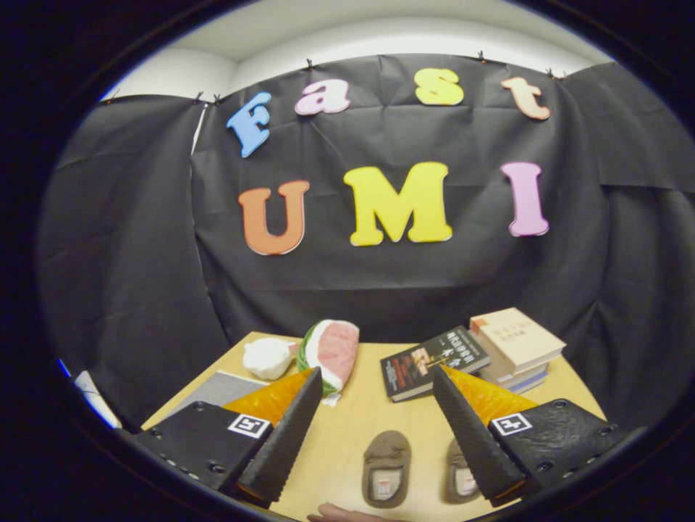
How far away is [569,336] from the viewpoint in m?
0.611

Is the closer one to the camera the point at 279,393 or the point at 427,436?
the point at 279,393

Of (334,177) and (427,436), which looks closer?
(427,436)

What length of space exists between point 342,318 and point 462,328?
0.470 meters

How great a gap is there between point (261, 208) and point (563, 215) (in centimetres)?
120.6

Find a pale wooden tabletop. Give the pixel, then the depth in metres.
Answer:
(362,428), 0.383 metres

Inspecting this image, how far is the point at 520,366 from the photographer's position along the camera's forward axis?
0.340 m

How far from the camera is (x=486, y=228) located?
0.681 metres

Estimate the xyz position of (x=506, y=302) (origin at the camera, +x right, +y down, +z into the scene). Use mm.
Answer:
(576, 177, 700)

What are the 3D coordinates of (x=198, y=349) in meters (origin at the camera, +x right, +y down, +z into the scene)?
(-0.781, 0.489, 0.910)

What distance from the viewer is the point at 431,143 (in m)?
0.690

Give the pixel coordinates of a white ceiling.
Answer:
(358, 8)

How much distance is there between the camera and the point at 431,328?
795 mm

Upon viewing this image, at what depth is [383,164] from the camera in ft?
2.470

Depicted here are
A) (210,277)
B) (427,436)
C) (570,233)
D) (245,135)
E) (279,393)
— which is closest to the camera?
(279,393)

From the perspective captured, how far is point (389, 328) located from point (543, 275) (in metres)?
0.644

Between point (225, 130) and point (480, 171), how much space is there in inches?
48.56

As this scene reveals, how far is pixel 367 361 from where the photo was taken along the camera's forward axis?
2.131 feet

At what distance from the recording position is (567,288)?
1.974ft
